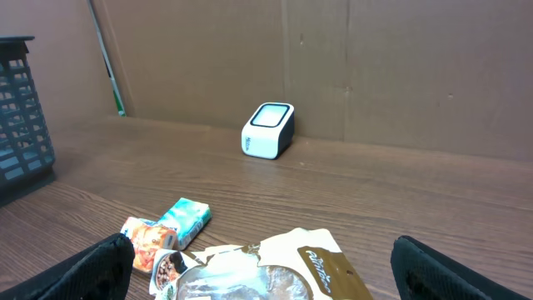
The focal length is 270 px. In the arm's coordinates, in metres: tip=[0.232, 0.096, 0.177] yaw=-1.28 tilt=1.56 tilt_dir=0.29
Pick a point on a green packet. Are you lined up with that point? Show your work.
Green packet: at (187, 216)
Spot straight below the gripper: below the picture
Offset right in the picture ~ -0.121 m
Offset up in the picture ~ 0.230 m
Picture right, in the arm's axes = (cos(yaw), sin(yaw)) = (cos(-1.28), sin(-1.28)) = (0.287, -0.958)
Picture up, in the arm's axes = (-sin(yaw), cos(yaw)) = (0.958, 0.287)
Move = offset right * picture right + offset up * picture up = -0.121 * (0.287, -0.958) + 0.230 * (0.958, 0.287) = (0.186, 0.182) m
Goal = tip + move = (0.232, 0.096) + (0.186, 0.182) = (0.418, 0.278) m
Length of the move = sqrt(0.186**2 + 0.182**2) = 0.260 m
Lined up (within 0.02 m)? 0.260 >= 0.02, so no
